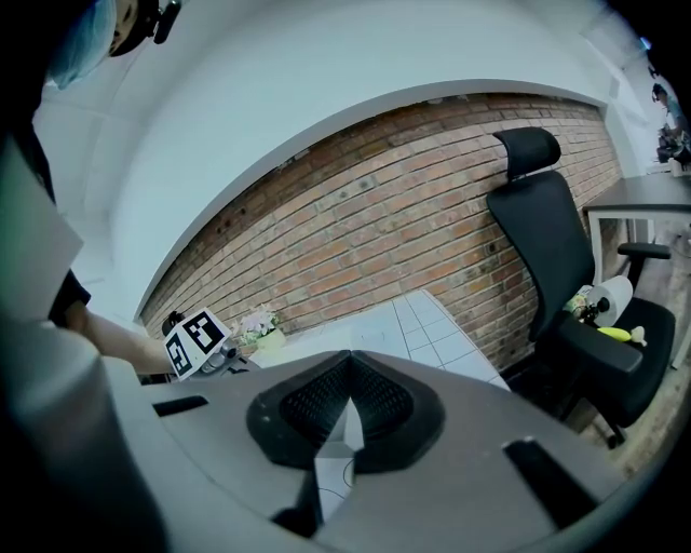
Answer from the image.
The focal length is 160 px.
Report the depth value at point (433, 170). Approx. 51.2 centimetres.
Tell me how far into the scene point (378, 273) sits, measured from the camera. Approx. 61.9 centimetres.
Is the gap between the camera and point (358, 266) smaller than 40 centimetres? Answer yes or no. No.
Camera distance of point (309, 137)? Approx. 47.5 centimetres.
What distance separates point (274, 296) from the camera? Approx. 71.6 centimetres.
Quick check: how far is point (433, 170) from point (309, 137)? Approx. 47.0 centimetres.
